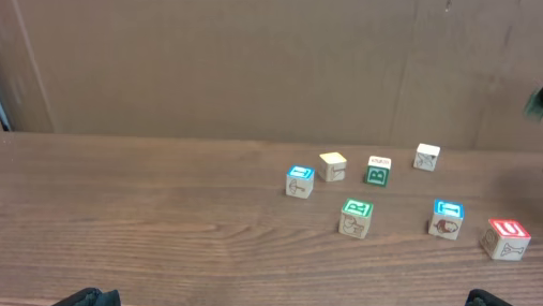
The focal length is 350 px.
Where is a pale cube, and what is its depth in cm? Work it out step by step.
Location: (506, 238)
Endpoints: (496, 259), (513, 221)
Size in pixels = √((513 - 496)² + (259 - 221)²) = 42 px
True size ≈ 4.5 cm
Distance from the camera = focal length × true size / size in pixels = 350 × 4.5 / 42 = 37.5 cm
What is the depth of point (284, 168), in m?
0.530
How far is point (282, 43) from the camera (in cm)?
55.3
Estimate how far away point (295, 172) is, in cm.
45.0
